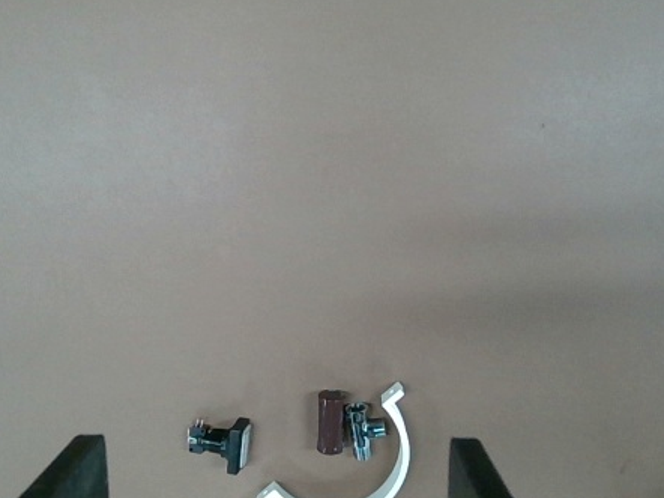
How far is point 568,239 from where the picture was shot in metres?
0.614

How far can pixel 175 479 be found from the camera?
0.628 metres

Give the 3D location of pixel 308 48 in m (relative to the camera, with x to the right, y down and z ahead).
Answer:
(-0.023, -0.199, 0.579)

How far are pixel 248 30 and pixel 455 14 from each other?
20.7cm

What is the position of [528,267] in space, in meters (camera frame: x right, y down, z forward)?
(0.205, 0.019, 0.616)

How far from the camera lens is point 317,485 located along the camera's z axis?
2.085 feet

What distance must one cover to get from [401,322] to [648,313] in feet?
0.866

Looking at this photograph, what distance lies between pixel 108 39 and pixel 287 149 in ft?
0.681

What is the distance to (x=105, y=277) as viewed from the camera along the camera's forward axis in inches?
23.58

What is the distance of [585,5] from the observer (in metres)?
0.585

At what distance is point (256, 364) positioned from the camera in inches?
24.28

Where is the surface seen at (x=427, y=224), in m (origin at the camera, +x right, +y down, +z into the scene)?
(0.098, -0.025, 0.606)

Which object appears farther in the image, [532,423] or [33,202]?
[532,423]

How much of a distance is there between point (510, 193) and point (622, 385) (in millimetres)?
246

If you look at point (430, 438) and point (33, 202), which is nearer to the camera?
point (33, 202)

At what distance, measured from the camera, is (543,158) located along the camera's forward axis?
0.602 meters

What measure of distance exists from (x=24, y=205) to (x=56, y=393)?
20.2 cm

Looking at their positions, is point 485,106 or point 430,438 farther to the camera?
point 430,438

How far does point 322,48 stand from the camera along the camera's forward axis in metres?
0.579

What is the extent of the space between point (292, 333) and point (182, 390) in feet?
0.437

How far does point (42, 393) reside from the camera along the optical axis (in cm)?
61.1
